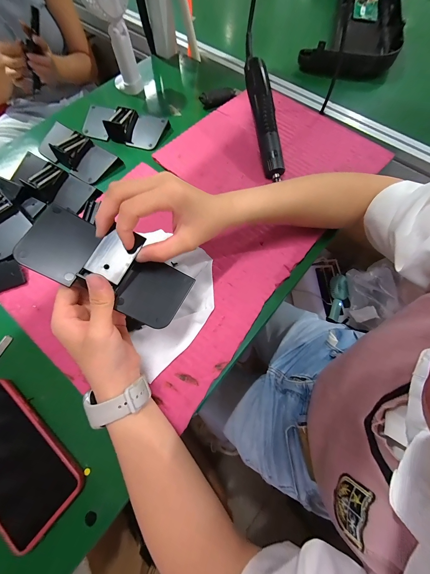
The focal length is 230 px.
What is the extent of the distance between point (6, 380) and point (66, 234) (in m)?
0.205

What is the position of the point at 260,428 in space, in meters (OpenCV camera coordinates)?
(0.088, 0.274, 0.444)

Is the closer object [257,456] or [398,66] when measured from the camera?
[257,456]

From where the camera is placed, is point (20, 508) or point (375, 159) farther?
point (375, 159)

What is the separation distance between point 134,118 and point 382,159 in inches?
18.41

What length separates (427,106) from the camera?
0.936 meters

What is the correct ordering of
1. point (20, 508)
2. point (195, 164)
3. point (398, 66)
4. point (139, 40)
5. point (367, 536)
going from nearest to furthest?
point (367, 536)
point (20, 508)
point (195, 164)
point (398, 66)
point (139, 40)

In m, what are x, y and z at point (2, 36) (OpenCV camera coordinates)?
(-0.565, -0.666, 0.612)

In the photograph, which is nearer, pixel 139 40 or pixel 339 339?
pixel 339 339

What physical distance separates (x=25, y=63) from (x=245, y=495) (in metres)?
1.463

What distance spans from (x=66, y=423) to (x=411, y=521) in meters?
0.337

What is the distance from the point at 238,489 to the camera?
0.874 metres

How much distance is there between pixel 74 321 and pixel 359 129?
0.587 m

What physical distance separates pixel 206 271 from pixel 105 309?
155 millimetres

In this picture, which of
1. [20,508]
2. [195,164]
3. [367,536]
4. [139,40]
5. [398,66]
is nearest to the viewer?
[367,536]

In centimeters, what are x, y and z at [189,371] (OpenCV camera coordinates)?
(-3.2, 10.5, 28.4)

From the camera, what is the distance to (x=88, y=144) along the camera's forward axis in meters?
0.422

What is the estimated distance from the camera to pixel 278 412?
44.0 cm

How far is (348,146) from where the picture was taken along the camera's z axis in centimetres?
41.9

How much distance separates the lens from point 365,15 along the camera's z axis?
1.952ft

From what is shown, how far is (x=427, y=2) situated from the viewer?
656 mm

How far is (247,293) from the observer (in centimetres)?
32.0

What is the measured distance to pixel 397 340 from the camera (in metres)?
0.248
